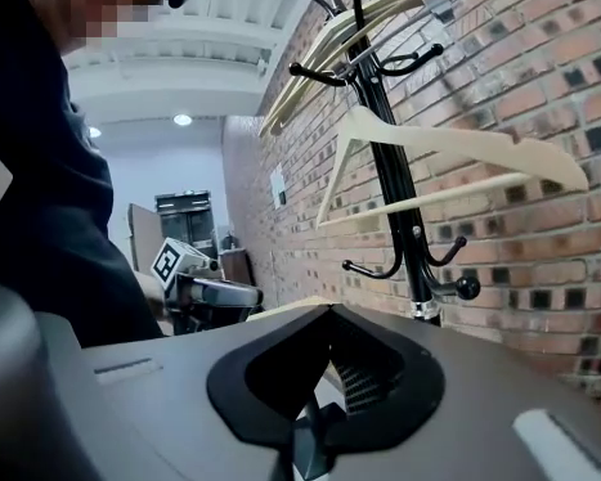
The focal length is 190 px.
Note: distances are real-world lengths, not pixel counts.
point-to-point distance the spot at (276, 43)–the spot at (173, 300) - 1.87 meters
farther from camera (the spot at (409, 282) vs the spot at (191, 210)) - the spot at (191, 210)
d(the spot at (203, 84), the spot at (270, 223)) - 1.41 meters
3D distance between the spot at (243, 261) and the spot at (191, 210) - 2.67 meters
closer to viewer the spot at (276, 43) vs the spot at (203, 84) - the spot at (276, 43)
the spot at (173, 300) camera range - 0.28 meters
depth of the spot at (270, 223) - 1.82 meters
